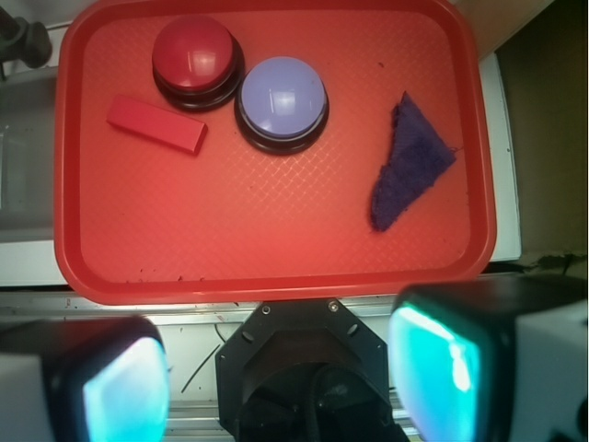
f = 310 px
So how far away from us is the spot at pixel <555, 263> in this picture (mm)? 255 mm
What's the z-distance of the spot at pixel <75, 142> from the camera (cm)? 27.0 cm
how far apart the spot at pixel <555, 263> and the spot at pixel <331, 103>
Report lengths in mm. 253 mm
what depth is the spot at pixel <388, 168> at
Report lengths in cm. 27.4 cm
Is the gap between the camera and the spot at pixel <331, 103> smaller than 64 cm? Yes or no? Yes
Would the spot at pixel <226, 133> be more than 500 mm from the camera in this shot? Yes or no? No
